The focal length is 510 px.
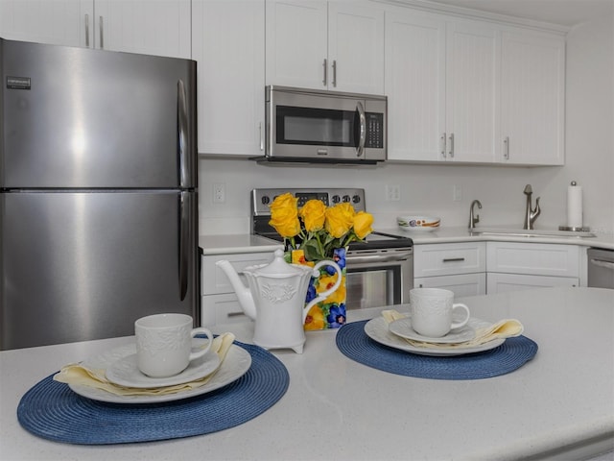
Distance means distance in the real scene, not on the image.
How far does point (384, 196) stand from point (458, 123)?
649 millimetres

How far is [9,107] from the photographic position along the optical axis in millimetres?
1883

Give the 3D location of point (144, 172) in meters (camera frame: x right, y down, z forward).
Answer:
(-0.66, -0.24, 2.06)

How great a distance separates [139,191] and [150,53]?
783 millimetres

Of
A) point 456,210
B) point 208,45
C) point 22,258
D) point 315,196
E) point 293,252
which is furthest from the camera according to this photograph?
point 456,210

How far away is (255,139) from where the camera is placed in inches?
105

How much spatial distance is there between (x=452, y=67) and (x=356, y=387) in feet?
9.26

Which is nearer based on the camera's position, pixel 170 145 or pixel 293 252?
pixel 293 252

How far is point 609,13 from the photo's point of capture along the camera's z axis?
10.5ft

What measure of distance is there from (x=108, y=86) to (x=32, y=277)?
31.2 inches

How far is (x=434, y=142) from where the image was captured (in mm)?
3129

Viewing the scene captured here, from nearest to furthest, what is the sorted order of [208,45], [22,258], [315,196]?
[22,258], [208,45], [315,196]

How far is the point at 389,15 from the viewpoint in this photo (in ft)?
9.71

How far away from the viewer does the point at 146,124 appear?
81.3 inches

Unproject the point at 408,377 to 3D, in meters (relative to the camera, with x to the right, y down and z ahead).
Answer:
(0.16, 0.23, 0.80)

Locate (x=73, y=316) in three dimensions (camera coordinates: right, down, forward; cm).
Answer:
(-91, 34, 198)

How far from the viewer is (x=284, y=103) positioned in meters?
2.64

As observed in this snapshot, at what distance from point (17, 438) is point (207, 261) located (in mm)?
1726

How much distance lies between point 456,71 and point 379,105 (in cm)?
67

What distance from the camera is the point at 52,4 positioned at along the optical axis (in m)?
2.21

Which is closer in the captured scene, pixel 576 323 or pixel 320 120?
pixel 576 323

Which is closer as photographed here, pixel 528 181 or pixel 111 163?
pixel 111 163

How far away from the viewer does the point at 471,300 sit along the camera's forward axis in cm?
138
